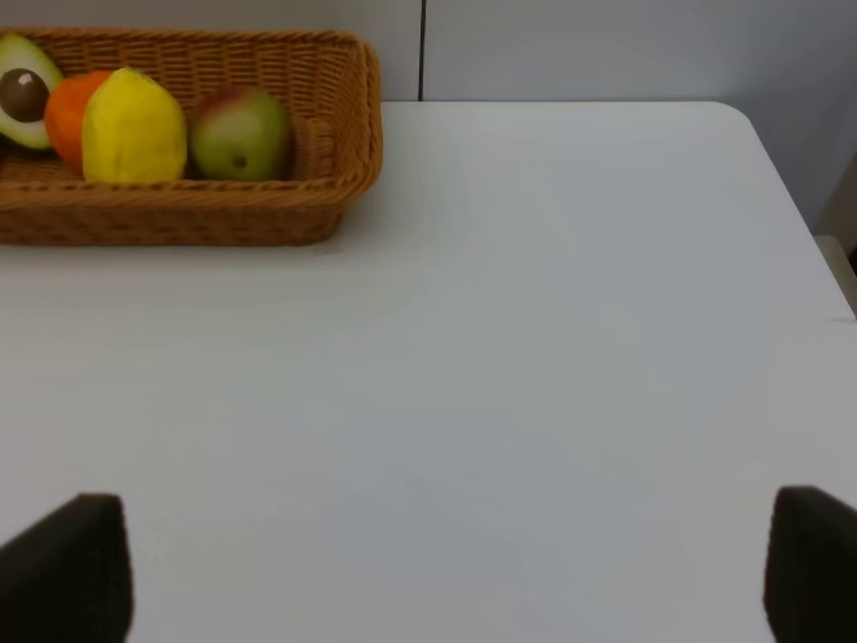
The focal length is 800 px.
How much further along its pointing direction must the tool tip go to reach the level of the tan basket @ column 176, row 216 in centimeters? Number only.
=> 40.9
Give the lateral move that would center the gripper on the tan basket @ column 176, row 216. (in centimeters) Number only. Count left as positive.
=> 16.5
